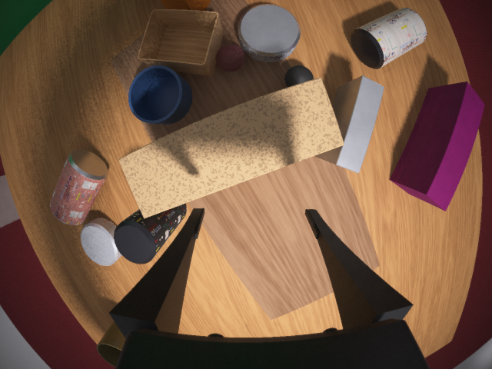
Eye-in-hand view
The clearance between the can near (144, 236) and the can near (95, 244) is 9 cm.
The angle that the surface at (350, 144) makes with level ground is 0 degrees.
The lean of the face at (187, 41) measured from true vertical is 90 degrees.
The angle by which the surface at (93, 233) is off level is 0 degrees.
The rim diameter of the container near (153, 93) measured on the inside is 7 cm.
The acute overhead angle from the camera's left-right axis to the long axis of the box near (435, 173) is 63 degrees.
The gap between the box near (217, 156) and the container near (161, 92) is 3 cm.
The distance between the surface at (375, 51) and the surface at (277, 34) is 13 cm.
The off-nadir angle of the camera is 13 degrees.
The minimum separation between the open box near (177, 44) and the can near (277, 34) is 2 cm.
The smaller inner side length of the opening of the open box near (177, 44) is 7 cm.
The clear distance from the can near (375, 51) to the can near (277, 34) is 8 cm.
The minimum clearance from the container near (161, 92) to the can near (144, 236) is 10 cm.
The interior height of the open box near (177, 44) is 6 cm.
